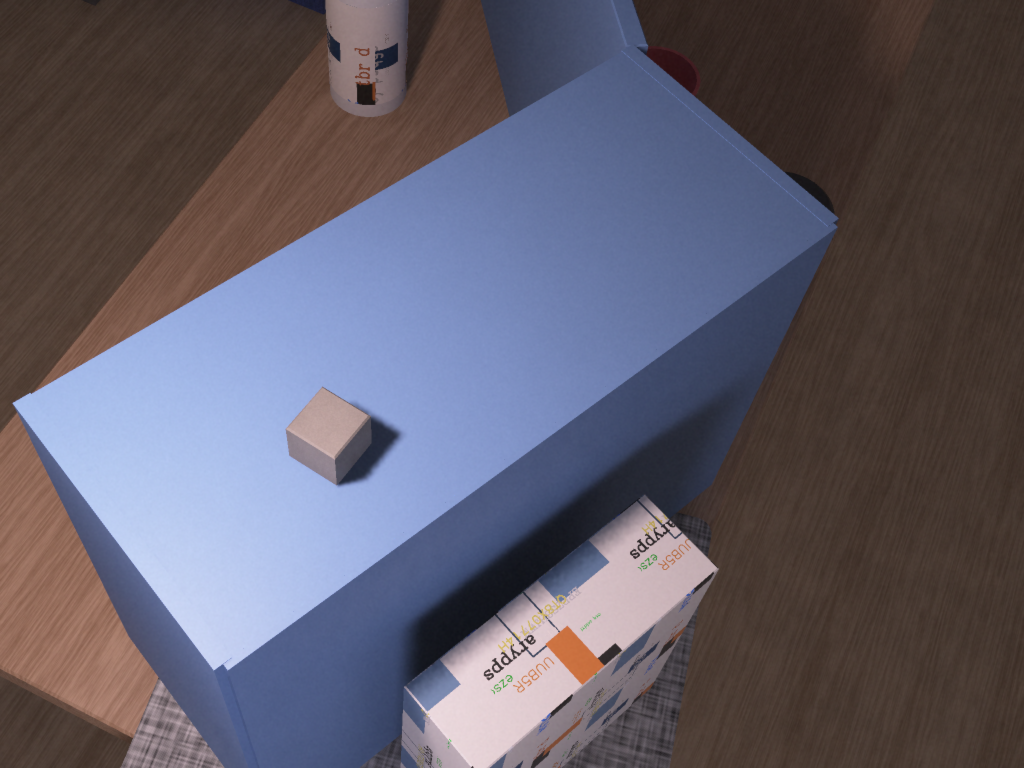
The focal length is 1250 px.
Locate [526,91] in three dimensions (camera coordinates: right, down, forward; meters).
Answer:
(0.012, -0.245, 1.043)

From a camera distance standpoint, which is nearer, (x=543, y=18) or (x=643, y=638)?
(x=643, y=638)

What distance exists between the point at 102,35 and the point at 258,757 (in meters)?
2.071

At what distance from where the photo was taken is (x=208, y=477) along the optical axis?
0.574 m

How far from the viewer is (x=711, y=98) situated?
1166 mm

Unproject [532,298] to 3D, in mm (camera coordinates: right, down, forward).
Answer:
(11, -44, 643)

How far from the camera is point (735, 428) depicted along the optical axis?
86.9 cm

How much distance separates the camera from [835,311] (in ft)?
7.256

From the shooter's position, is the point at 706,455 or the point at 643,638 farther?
the point at 706,455

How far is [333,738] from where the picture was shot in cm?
72.2

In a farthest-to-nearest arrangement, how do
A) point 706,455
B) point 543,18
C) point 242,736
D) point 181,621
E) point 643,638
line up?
point 543,18, point 706,455, point 643,638, point 242,736, point 181,621

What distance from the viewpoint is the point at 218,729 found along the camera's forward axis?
679mm

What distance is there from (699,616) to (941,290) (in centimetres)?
80.8

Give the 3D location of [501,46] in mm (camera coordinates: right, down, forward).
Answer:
(-9, -305, 1127)

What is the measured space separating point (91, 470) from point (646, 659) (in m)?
0.345

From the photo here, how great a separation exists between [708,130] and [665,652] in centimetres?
32.1

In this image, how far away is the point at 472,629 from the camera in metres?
0.763

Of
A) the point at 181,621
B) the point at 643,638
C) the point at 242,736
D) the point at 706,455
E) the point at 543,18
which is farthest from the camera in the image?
the point at 543,18

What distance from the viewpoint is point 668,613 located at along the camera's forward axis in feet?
2.204

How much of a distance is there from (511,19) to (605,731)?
0.596 meters

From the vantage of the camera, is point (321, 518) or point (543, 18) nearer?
point (321, 518)

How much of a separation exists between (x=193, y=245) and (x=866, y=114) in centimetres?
62.9

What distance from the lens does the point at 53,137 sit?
2.265 metres
